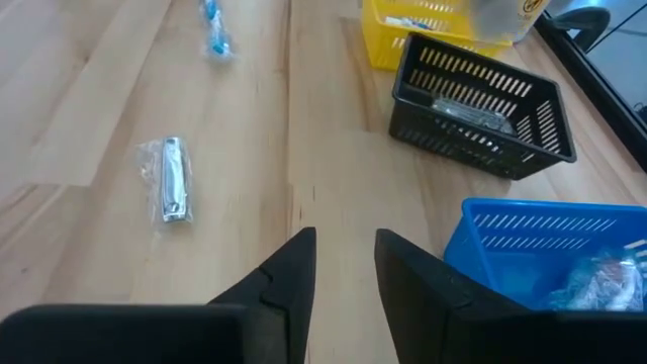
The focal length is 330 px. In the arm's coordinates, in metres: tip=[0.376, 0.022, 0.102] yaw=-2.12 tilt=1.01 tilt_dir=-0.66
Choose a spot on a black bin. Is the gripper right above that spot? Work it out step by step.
Black bin: pixel (446, 71)
Spot straight below the gripper: (305, 325)
Offset right in the picture ≈ 0.134 m
Offset up in the picture ≈ 0.244 m
Picture right, in the arm's axes = (cos(yaw), sin(yaw)) = (cos(-2.12), sin(-2.12)) = (-0.522, -0.853)
Picture up, in the arm's axes = (-sin(yaw), cos(yaw)) = (0.853, -0.522)
Move = offset right × picture right + offset up × picture up = 0.134 × (-0.522, -0.853) + 0.244 × (0.853, -0.522) = (0.138, -0.242) m
New position = tip + move = (0.376, 0.022) + (0.138, -0.242) = (0.514, -0.220) m
Distance to move = √(0.138² + (-0.242)²) = 0.279 m
Lined up (within 0.02 m)? 0.279 ≥ 0.02, so no
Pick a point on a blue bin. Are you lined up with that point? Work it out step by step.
Blue bin: pixel (520, 241)
Spot straight below the gripper: (305, 325)
Offset right in the picture ≈ 0.159 m
Offset up in the picture ≈ 0.062 m
Picture right, in the arm's axes = (cos(yaw), sin(yaw)) = (cos(-2.12), sin(-2.12)) = (-0.522, -0.853)
Picture up, in the arm's axes = (-sin(yaw), cos(yaw)) = (0.853, -0.522)
Move = offset right × picture right + offset up × picture up = 0.159 × (-0.522, -0.853) + 0.062 × (0.853, -0.522) = (-0.030, -0.168) m
New position = tip + move = (0.376, 0.022) + (-0.030, -0.168) = (0.346, -0.146) m
Distance to move = √((-0.030)² + (-0.168)²) = 0.171 m
Lined up (within 0.02 m)? 0.171 ≥ 0.02, so no
